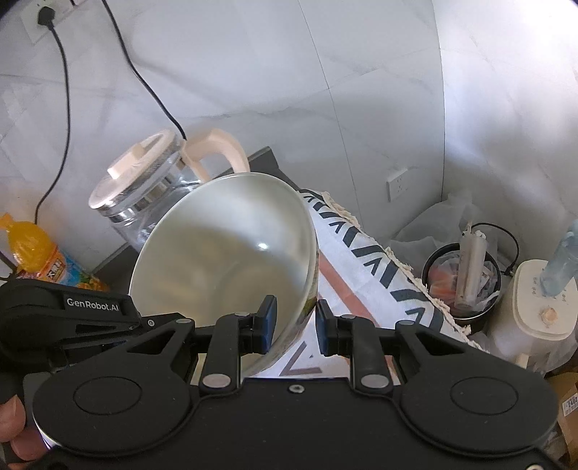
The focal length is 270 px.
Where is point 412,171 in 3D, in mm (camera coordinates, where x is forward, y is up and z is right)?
(734, 199, 346)

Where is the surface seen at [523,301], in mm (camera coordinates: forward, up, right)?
(405, -133, 480)

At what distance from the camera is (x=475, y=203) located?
0.753 meters

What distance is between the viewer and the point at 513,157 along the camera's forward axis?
1.683 ft

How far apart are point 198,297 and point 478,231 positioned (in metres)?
0.708

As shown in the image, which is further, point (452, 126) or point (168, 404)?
point (452, 126)

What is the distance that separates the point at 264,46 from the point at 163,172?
281 millimetres

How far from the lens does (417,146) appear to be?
2.230ft

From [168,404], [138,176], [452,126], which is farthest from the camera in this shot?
[452,126]

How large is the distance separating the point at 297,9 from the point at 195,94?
23.0 centimetres

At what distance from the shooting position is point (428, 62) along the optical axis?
519 mm

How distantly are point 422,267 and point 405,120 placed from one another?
1.309 feet

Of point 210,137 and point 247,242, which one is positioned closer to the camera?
point 247,242

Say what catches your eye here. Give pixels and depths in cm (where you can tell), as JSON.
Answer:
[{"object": "white appliance", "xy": [535, 307]}, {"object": "bin", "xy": [462, 282], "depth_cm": 56.0}]

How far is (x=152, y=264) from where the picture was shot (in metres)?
0.178

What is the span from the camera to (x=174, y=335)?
0.076 metres

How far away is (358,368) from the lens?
62 millimetres

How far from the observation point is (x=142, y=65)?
0.960 ft
